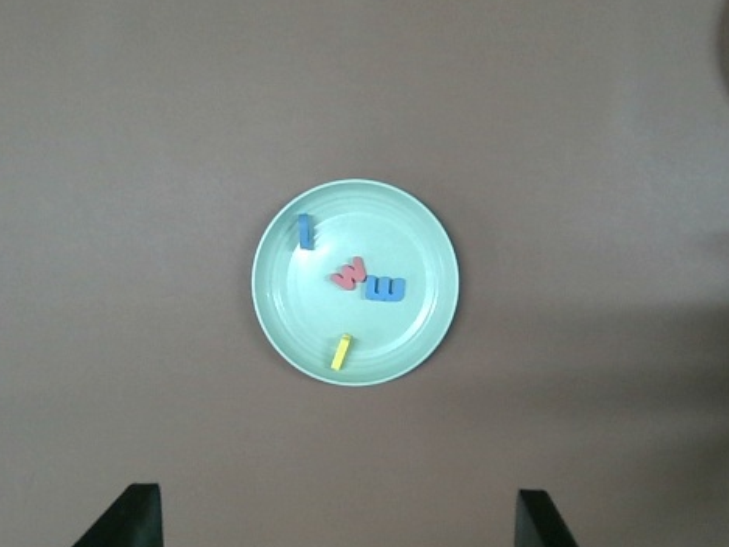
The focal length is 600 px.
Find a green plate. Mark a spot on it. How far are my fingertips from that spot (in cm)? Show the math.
Where the fingertips would meet: at (340, 518), depth ≈ 16.4 cm
Green plate: at (370, 221), depth ≈ 59.5 cm
Forward = object depth - fingertip depth = 59.5 - 16.4 = 43.1 cm
Right of the fingertips ≈ 0.3 cm
Down from the fingertips ≈ -13.1 cm
Straight-line distance = √(forward² + right² + down²) = √(43.1² + 0.3² + (-13.1)²) = 45.0 cm
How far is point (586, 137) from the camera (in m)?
0.600
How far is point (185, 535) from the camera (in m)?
0.621
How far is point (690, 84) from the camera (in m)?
0.598
